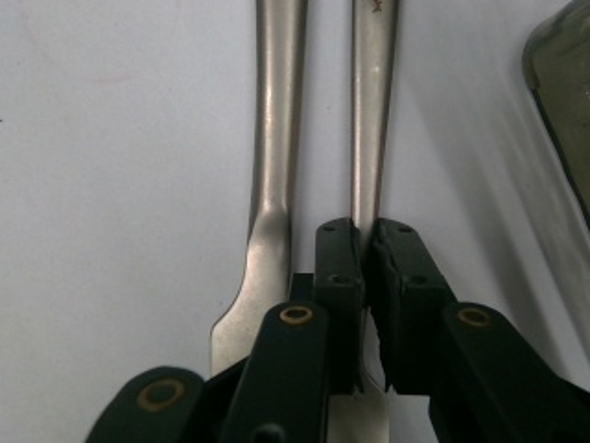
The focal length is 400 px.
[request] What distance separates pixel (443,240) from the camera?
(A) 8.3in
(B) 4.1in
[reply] B
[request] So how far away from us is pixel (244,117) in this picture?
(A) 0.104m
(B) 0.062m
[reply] A
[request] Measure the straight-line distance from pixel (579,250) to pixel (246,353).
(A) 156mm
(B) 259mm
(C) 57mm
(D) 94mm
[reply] D
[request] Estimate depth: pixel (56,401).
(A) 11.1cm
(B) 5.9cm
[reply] A
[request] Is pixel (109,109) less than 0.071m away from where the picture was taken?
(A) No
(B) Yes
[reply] A
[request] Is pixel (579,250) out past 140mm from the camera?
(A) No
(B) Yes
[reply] A
